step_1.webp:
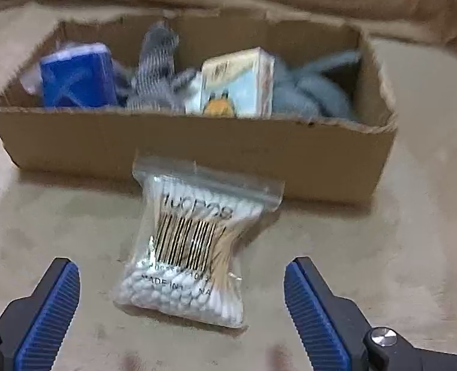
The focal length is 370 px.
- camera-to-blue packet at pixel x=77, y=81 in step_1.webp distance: 21.4 centimeters
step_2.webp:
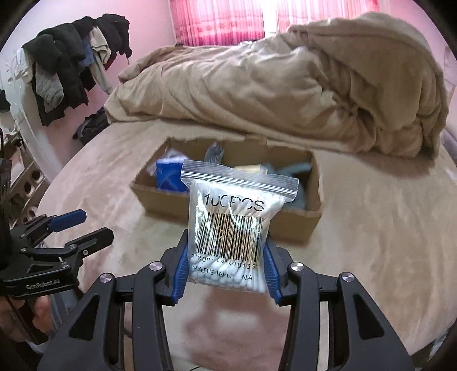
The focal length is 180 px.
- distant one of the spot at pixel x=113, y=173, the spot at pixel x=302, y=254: The spot at pixel x=113, y=173
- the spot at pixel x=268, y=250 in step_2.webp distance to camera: 9.4 centimeters
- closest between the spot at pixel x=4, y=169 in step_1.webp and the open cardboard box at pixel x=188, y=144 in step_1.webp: The open cardboard box at pixel x=188, y=144 in step_1.webp
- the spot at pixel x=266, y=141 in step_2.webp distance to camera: 26.1 centimeters
